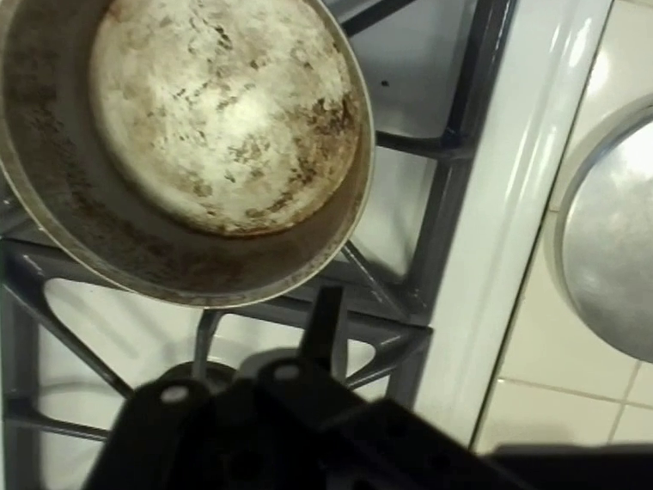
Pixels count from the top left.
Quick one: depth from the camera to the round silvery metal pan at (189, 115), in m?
around 0.320 m
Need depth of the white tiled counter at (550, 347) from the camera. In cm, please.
around 37.8 cm
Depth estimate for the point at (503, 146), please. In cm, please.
around 33.6 cm
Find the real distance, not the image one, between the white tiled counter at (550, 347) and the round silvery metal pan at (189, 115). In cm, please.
around 24.9 cm
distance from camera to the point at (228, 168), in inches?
around 12.9 in
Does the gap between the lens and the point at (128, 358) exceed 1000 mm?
no
